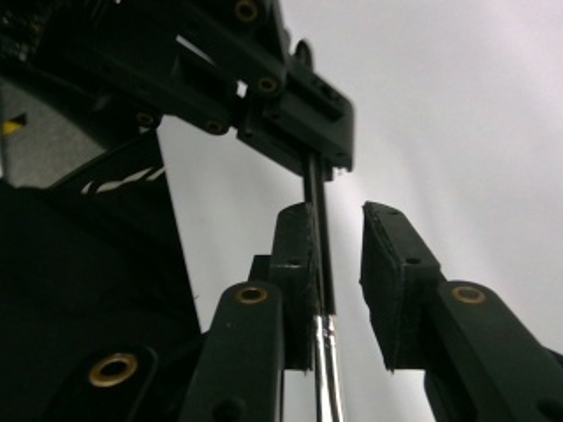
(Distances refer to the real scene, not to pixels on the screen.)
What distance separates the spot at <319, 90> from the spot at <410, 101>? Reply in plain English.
The distance separating the spot at <319, 90> and the spot at <410, 101> is roughly 10.6 centimeters.
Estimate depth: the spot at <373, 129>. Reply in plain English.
The depth of the spot at <373, 129> is 20.9 centimeters.
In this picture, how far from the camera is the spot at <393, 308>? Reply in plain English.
The z-distance from the camera to the spot at <393, 308> is 8.0 centimeters.
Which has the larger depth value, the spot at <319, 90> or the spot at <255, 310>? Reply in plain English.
Ranking the spot at <319, 90> and the spot at <255, 310> by depth, the farther comes out as the spot at <319, 90>.
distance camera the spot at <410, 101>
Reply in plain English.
Along the camera's viewing axis, the spot at <410, 101> is 20.7 centimeters out.
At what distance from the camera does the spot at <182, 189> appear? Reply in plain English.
Judging by eye, the spot at <182, 189> is 23.3 centimeters from the camera.
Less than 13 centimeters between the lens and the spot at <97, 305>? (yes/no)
No
